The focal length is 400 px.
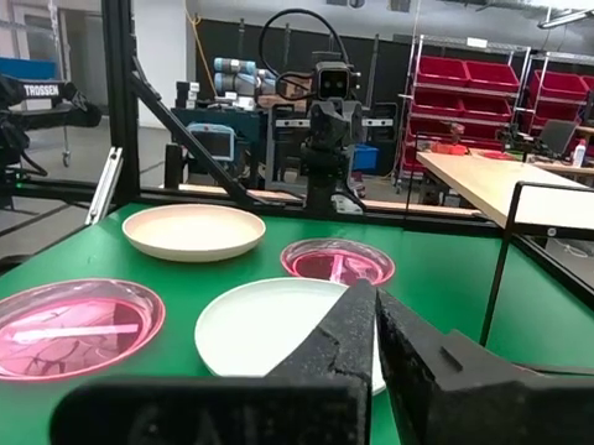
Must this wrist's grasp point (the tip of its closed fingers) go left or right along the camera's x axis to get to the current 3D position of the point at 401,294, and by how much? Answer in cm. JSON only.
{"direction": "right", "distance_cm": 11.0}

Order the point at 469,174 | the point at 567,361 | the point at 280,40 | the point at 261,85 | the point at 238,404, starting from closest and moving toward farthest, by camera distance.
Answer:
the point at 238,404 → the point at 567,361 → the point at 469,174 → the point at 261,85 → the point at 280,40

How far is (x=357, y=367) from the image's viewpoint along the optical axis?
0.060 metres

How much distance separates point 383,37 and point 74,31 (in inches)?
113.97

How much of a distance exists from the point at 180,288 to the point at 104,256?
0.458 ft

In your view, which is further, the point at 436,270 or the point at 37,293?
the point at 436,270

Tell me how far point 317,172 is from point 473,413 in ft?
2.294

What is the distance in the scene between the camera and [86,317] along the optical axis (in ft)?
1.307

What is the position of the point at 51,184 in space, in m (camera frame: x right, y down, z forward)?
(-0.465, -0.071, 0.800)

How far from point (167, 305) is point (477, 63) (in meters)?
4.151

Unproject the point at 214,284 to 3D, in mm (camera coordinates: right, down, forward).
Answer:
(-96, 74, 482)

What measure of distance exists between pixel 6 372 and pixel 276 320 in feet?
0.717

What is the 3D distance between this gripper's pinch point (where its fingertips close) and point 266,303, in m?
0.331

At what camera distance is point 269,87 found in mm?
3094

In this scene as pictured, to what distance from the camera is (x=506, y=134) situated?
3.359 metres

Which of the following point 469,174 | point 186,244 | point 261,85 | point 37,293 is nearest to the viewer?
point 37,293

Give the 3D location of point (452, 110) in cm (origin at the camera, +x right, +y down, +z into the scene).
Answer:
(153.7, -110.7, 387.4)

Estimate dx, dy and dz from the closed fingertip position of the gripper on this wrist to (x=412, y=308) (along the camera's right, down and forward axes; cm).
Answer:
(11.5, 8.0, 34.9)

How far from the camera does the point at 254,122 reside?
2707mm

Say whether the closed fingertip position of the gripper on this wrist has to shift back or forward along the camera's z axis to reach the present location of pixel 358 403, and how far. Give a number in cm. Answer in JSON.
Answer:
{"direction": "back", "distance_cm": 7.1}

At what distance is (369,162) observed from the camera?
410.6 centimetres

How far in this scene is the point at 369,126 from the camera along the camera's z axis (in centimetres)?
59.1

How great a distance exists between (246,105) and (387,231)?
222.8cm

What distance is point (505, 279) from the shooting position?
21.31 inches

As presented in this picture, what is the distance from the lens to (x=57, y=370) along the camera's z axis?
1.078 feet

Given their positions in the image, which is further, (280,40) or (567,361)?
(280,40)

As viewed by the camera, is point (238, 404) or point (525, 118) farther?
point (525, 118)
